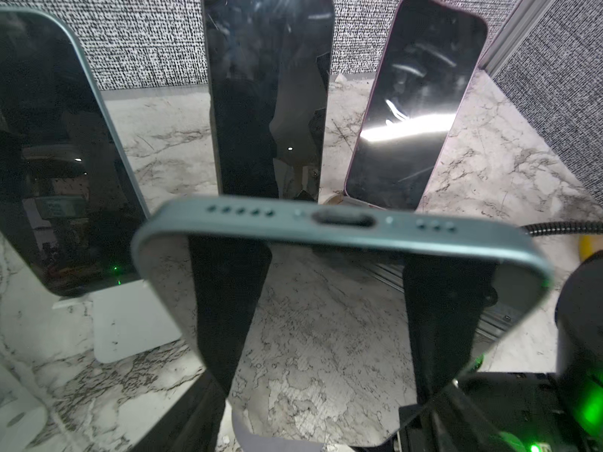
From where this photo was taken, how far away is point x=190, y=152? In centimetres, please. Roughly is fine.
31 cm
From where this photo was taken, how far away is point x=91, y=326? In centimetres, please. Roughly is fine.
22 cm
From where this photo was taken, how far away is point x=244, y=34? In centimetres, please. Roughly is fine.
14 cm
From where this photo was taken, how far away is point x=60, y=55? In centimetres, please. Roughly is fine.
13 cm
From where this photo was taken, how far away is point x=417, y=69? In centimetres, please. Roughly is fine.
19 cm
